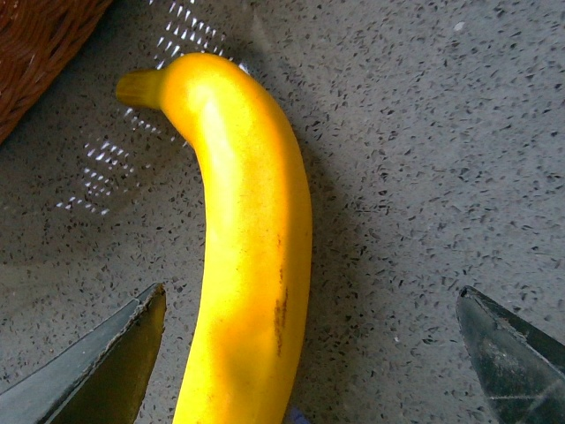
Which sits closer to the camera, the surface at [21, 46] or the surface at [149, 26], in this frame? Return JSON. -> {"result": "surface at [21, 46]"}
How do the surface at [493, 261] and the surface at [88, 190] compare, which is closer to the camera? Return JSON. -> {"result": "surface at [493, 261]"}
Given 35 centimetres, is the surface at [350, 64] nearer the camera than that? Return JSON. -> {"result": true}
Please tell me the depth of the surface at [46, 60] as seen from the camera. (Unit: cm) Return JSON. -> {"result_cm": 16.3}
